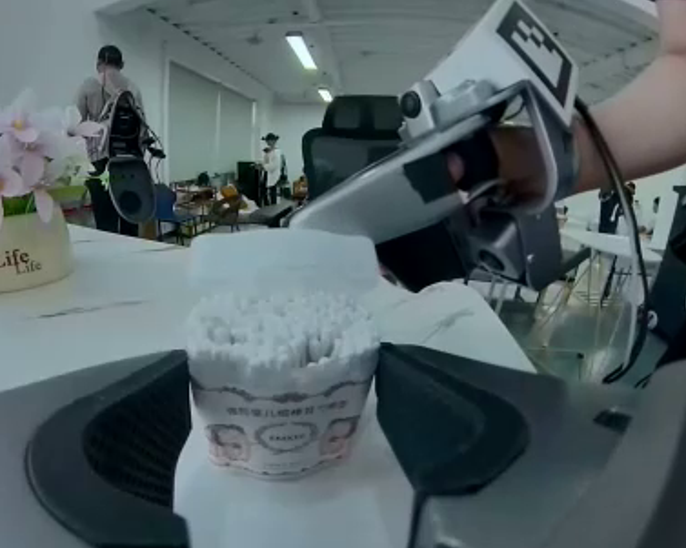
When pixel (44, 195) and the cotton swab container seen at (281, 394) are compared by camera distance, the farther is pixel (44, 195).
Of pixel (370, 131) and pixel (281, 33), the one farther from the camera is pixel (281, 33).
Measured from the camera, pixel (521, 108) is eleven centimetres away.
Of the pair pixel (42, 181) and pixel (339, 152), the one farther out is pixel (339, 152).
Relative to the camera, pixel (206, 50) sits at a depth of two hundred seventy-five centimetres.
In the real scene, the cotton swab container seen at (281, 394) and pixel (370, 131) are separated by one hundred twelve centimetres, point to point.
